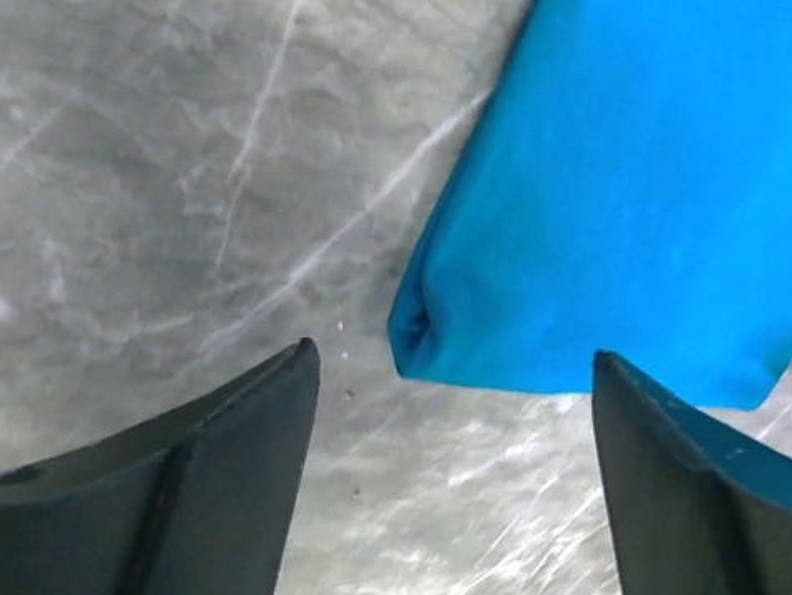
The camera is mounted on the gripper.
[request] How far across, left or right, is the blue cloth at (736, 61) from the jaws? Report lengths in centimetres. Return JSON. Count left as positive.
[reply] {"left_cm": -8.9}
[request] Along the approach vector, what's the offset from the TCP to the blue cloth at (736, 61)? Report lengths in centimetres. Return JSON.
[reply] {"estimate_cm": 11.1}
